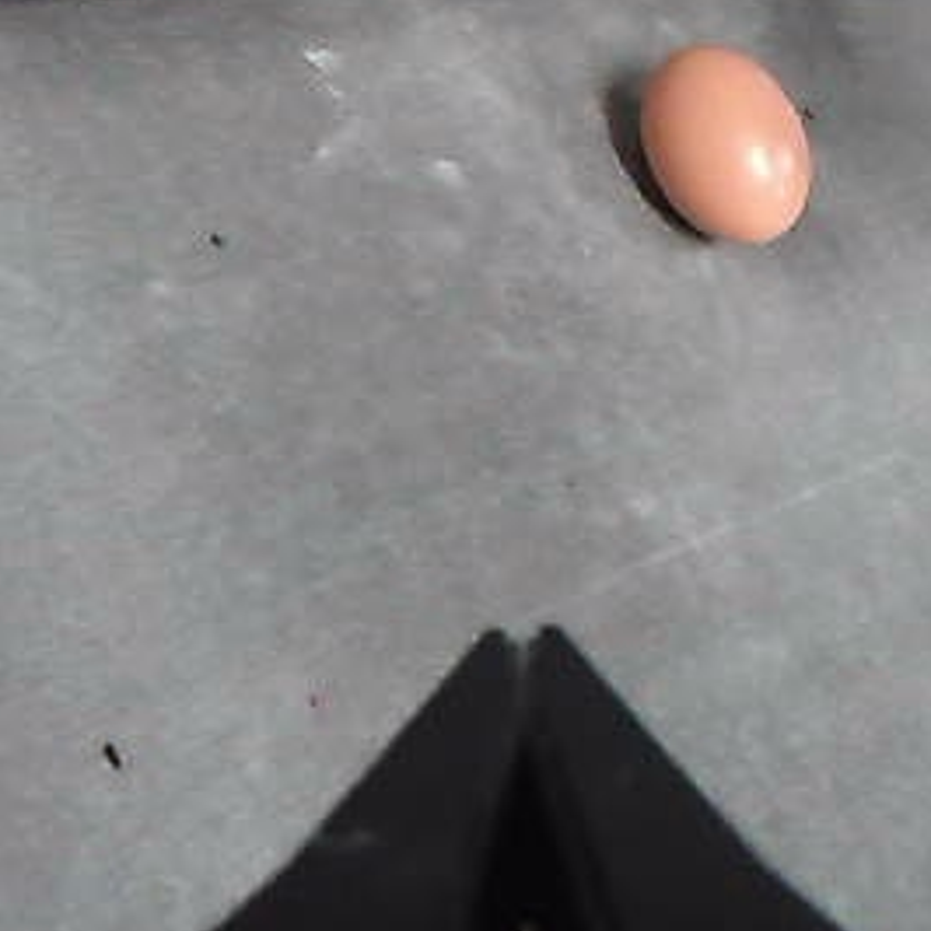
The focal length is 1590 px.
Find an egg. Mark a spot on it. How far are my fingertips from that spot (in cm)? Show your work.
Where the fingertips would meet: pixel (539, 671), depth ≈ 12.3 cm
Egg: pixel (722, 127), depth ≈ 43.6 cm
Forward = object depth - fingertip depth = 43.6 - 12.3 = 31.3 cm
Right of the fingertips ≈ 5.3 cm
Down from the fingertips ≈ -7.4 cm
Straight-line distance = √(forward² + right² + down²) = √(31.3² + 5.3² + (-7.4)²) = 32.6 cm
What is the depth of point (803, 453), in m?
0.433
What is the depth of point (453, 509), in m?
0.368
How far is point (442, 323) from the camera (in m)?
0.394
